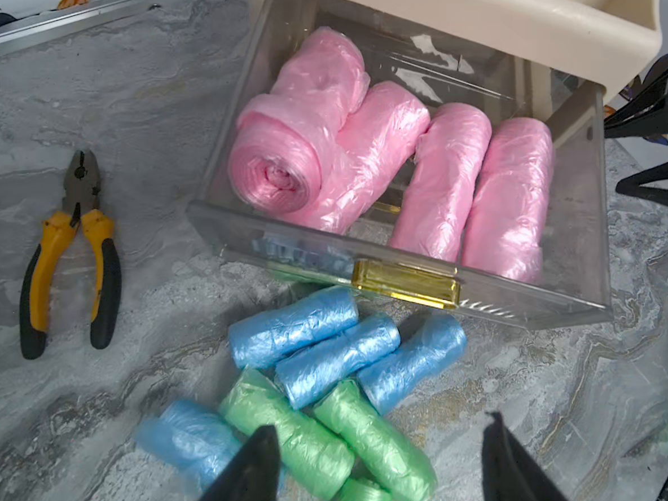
Q: If paint floods the photo upward from the bottom, does the pink roll @ (454, 142) stay clear of it longer than the green roll @ (394, 459)? Format: JSON
A: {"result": "yes"}
Q: In normalised coordinates running from -1 at the left edge to +1 at the right edge, is the pink roll @ (454, 142)'s horizontal coordinate negative or positive? Format: JSON
A: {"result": "positive"}
Q: Does moving the pink roll @ (454, 142) to the image centre require increasing its x-coordinate? Format: JSON
A: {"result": "no"}
